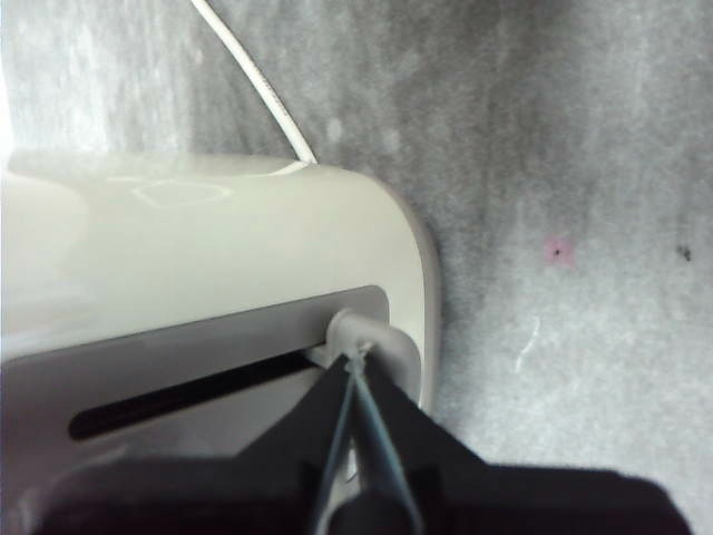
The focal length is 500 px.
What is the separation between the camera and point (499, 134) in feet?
0.597

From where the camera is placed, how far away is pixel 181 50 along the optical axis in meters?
0.350

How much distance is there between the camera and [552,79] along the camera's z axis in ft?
0.545

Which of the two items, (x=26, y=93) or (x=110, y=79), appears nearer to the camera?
(x=110, y=79)

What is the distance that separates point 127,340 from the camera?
111mm

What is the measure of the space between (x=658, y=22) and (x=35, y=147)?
0.771m

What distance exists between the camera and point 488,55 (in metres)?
0.181

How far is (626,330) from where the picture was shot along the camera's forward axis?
0.160m

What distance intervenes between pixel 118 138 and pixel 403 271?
38.7 centimetres

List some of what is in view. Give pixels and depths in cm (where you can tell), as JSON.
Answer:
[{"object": "cord", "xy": [262, 94]}, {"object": "grey button", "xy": [351, 330], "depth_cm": 14.3}]

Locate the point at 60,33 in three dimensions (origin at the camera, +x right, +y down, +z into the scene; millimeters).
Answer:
(-329, -251, 543)

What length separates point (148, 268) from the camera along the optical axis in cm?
11.9

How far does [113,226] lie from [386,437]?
0.082 metres

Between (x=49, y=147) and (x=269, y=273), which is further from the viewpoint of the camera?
(x=49, y=147)

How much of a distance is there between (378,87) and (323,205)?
3.42 inches

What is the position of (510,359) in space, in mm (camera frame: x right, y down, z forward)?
(55, 36, 191)

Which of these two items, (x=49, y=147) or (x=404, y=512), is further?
(x=49, y=147)

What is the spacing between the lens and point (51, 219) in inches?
4.56
